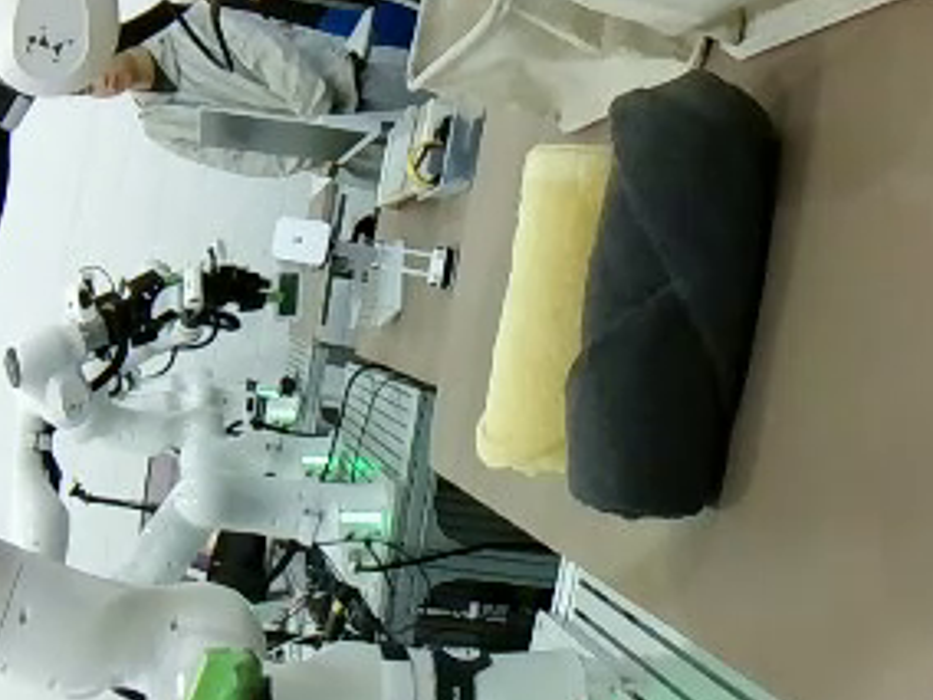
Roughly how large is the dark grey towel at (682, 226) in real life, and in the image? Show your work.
Real size ~ 21.7 cm
Edges: (637, 513), (707, 72)
Size in the image = sqrt((707 - 637)**2 + (513 - 72)**2) = 447 px
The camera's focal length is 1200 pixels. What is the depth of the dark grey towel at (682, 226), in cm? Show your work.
Depth = focal length * real size / size in the image = 1200 * 21.7 / 447 = 58.3 cm
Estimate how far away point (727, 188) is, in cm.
56.8
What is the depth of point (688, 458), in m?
0.578
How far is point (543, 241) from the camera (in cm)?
74.8
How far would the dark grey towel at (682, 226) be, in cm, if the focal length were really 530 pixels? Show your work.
Depth = focal length * real size / size in the image = 530 * 21.7 / 447 = 25.7 cm
